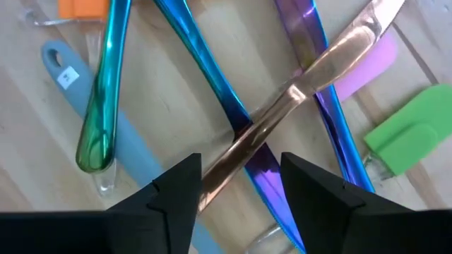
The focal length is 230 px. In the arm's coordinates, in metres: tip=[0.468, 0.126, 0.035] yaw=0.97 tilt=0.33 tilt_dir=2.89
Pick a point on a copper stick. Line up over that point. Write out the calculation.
Copper stick: at (303, 92)
Spot straight below the gripper: (249, 155)
Error right in the image ≈ 0.031 m
Error up in the image ≈ 0.038 m
Image right, in the arm's axes = (cos(yaw), sin(yaw)) = (cos(0.97), sin(0.97)) = (0.565, 0.825)
Image up, in the arm's axes = (-sin(yaw), cos(yaw)) = (-0.825, 0.565)
Move = error right × image right + error up × image up = 0.031 × (0.565, 0.825) + 0.038 × (-0.825, 0.565) = (-0.014, 0.047) m
Goal = tip + move = (0.468, 0.126) + (-0.014, 0.047) = (0.454, 0.173) m
Length of the move = √((-0.014)² + 0.047²) = 0.049 m
Lined up before moving (within 0.02 m)? 0.049 ≥ 0.02, so no
